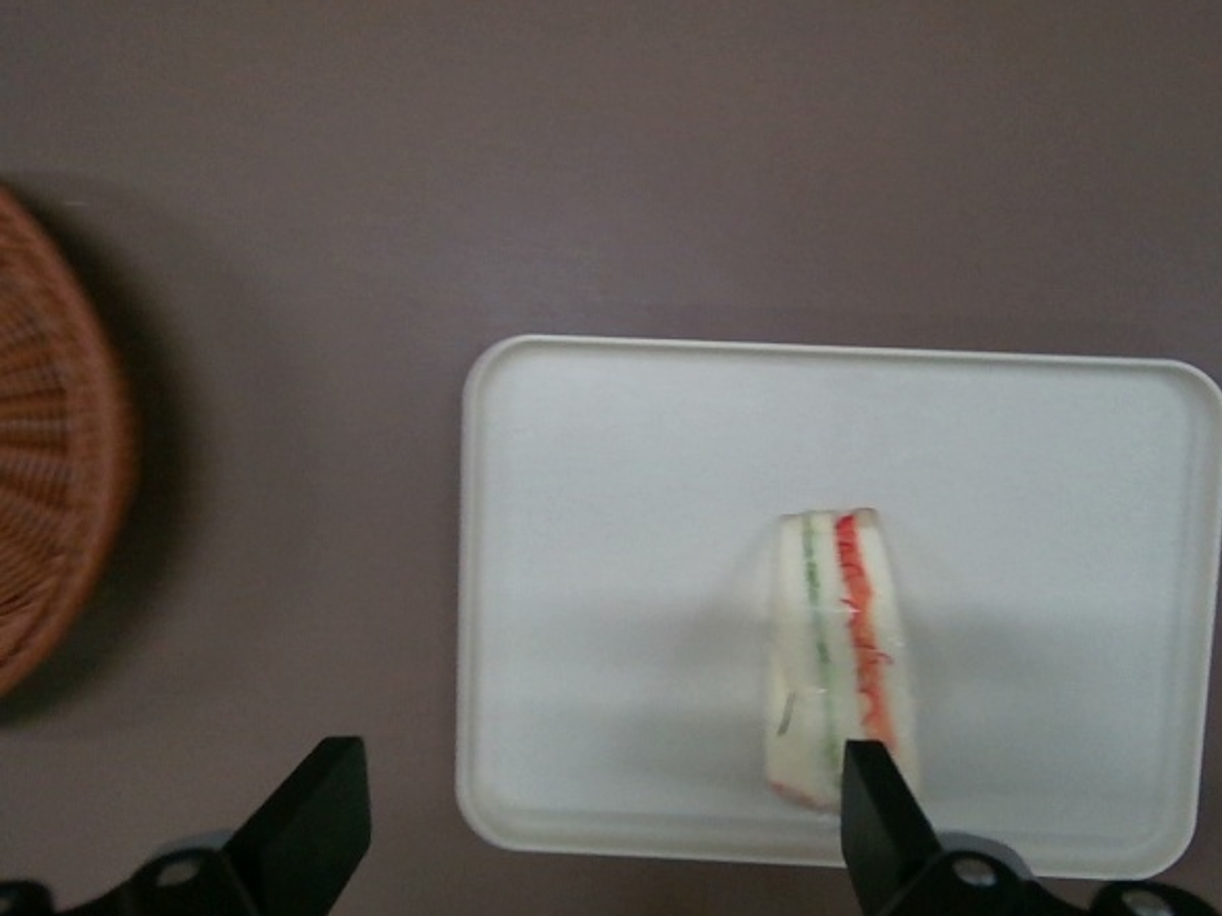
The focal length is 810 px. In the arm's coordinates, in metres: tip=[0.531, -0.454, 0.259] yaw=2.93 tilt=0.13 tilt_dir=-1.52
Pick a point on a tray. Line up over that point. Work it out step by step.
Tray: pixel (623, 502)
Where the gripper would land: (663, 576)
Gap right in the image: about -0.019 m
Gap up in the image: about 0.038 m
Image right, in the arm's axes = (cos(yaw), sin(yaw)) = (cos(2.93), sin(2.93)) = (-0.978, 0.210)
Image up, in the arm's axes = (-sin(yaw), cos(yaw)) = (-0.210, -0.978)
Move = gap right * image right + gap up * image up = -0.019 * (-0.978, 0.210) + 0.038 * (-0.210, -0.978) = (0.011, -0.041) m
New position = tip + move = (0.531, -0.454) + (0.011, -0.041) = (0.542, -0.495) m
Distance to move = sqrt(0.011^2 + (-0.041)^2) = 0.042 m
Lined up before the move (within 0.02 m)? 0.042 >= 0.02, so no
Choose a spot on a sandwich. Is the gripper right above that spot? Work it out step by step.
Sandwich: pixel (833, 648)
Where the gripper would land: (663, 576)
Gap right in the image: about 0.084 m
Gap up in the image: about -0.033 m
Image right, in the arm's axes = (cos(yaw), sin(yaw)) = (cos(2.93), sin(2.93)) = (-0.978, 0.210)
Image up, in the arm's axes = (-sin(yaw), cos(yaw)) = (-0.210, -0.978)
Move = gap right * image right + gap up * image up = 0.084 * (-0.978, 0.210) + (-0.033) * (-0.210, -0.978) = (-0.075, 0.050) m
New position = tip + move = (0.531, -0.454) + (-0.075, 0.050) = (0.456, -0.404) m
Distance to move = sqrt((-0.075)^2 + 0.050^2) = 0.090 m
Lined up (within 0.02 m)? 0.090 >= 0.02, so no
